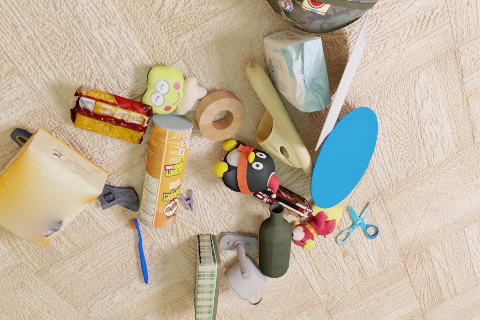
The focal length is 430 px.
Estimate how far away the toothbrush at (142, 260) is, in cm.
93.8
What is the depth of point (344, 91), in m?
0.73
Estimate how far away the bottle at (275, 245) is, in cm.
93.8
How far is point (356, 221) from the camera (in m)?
1.04
